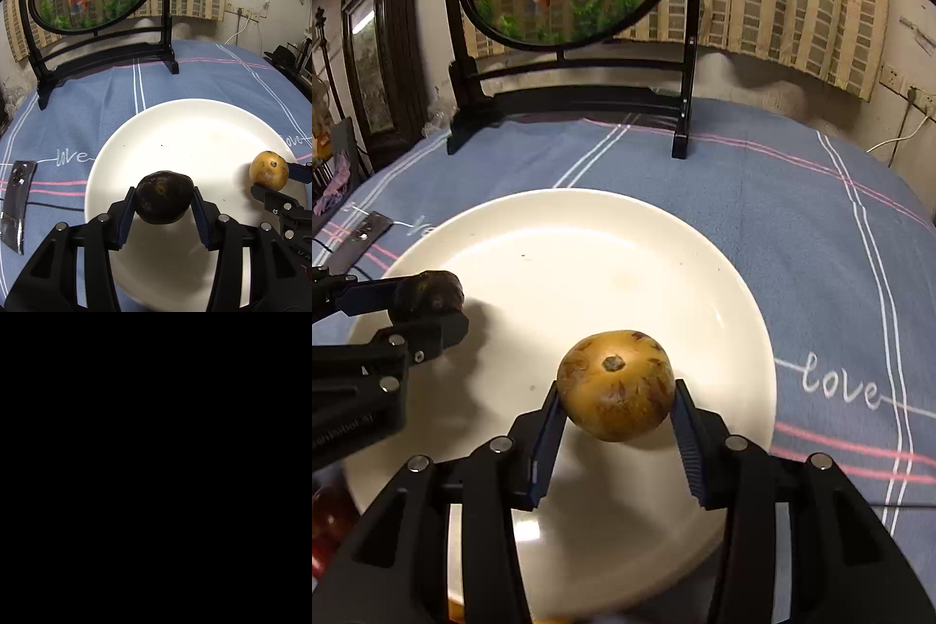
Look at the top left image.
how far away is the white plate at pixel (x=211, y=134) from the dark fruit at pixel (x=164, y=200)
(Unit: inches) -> Around 4.9 in.
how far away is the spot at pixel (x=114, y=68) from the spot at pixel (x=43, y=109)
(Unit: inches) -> Around 8.1 in.
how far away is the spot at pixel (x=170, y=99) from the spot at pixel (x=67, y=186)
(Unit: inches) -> Around 8.4 in.
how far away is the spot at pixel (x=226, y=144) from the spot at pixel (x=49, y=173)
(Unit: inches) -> Around 10.0 in.
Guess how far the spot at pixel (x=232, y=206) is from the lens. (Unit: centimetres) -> Looks like 14.0 cm.
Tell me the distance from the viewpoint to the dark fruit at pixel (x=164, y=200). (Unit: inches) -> I'd estimate 4.0 in.
